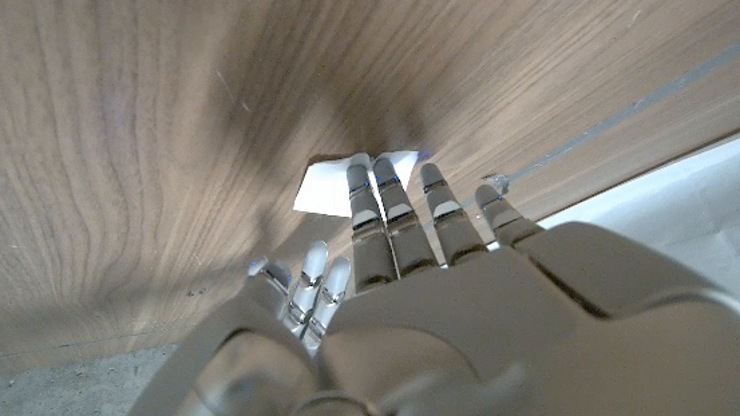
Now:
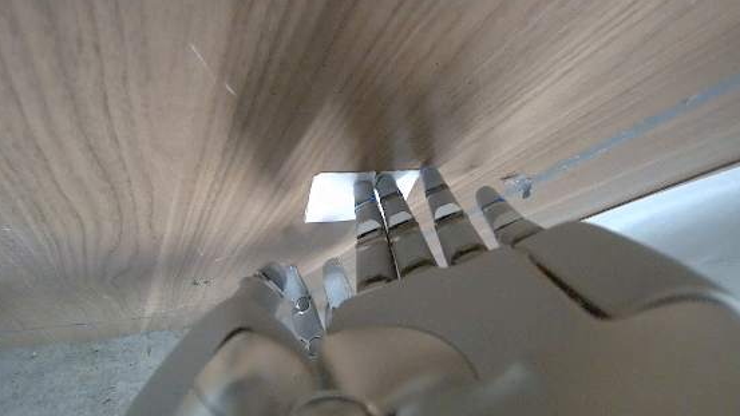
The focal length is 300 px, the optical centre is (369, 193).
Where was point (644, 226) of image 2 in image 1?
[612, 215]
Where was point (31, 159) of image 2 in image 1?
[53, 176]
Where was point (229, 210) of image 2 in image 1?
[232, 218]
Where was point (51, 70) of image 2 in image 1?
[90, 95]
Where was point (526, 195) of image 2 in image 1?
[504, 192]
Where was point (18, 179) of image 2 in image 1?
[36, 196]
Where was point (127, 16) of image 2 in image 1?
[165, 49]
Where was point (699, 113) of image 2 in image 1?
[646, 113]
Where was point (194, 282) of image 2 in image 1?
[189, 293]
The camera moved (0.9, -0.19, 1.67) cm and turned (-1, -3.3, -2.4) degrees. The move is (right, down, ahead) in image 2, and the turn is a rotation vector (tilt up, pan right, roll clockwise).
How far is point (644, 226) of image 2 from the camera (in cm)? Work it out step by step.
In image 1: (612, 215)
Lens distortion: small
With the camera's turn undone = (612, 215) rotated by (1, 3.3, 2.4) degrees = (641, 222)
Shift in y = 222 - 226 = -4 px, too small to triangulate
Estimated depth ~ 34.9 cm
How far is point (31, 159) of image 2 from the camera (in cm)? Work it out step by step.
In image 1: (53, 176)
Lens distortion: small
With the camera's turn undone = (53, 176) rotated by (1, 3.3, 2.4) degrees = (88, 160)
Shift in x = 88 - 31 = 57 px
Pixels from centre = 88 - 369 = -281 px
Depth = (focal length * move right - pixels from centre * move ahead) / shift = (300 * 0.9 - (-281) * 1.67) / 57 = (270 - (-469.27)) / 57 = 739.27 / 57 = 13.0 cm
